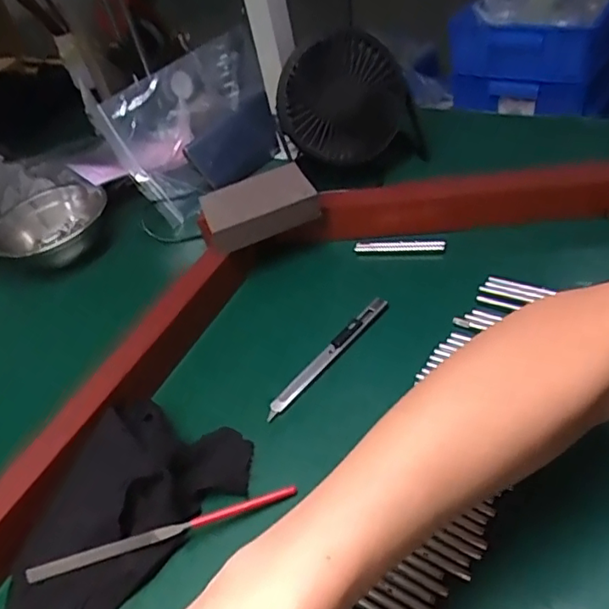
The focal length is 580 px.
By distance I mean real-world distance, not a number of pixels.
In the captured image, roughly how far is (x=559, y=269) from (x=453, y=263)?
3.40 inches

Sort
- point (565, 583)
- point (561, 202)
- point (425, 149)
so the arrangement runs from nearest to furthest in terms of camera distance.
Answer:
point (565, 583), point (561, 202), point (425, 149)

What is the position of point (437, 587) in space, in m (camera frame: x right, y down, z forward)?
(0.068, 0.146, 0.299)

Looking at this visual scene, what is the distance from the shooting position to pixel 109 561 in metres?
0.336

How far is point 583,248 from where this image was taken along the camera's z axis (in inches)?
18.92

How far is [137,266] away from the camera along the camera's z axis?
0.616 m

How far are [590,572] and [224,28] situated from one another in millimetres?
625

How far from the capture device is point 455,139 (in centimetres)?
65.9

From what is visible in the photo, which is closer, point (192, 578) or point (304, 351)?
point (192, 578)

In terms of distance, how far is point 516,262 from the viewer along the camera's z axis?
488 mm

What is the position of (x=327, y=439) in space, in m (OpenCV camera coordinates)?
(0.016, 0.092, 0.395)

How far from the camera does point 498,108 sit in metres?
1.334

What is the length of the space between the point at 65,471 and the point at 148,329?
11.3cm

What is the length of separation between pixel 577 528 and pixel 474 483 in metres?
0.112

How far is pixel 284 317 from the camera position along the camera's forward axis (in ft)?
1.645

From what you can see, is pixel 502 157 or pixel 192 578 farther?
pixel 502 157

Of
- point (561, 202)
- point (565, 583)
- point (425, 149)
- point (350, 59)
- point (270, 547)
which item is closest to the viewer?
point (270, 547)

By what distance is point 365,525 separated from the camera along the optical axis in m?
0.221

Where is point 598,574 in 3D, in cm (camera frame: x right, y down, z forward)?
(14.9, 13.7, 29.5)

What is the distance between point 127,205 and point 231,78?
0.198 metres

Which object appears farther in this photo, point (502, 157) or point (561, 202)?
point (502, 157)

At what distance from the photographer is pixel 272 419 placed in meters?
0.409

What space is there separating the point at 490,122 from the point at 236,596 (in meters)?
0.585
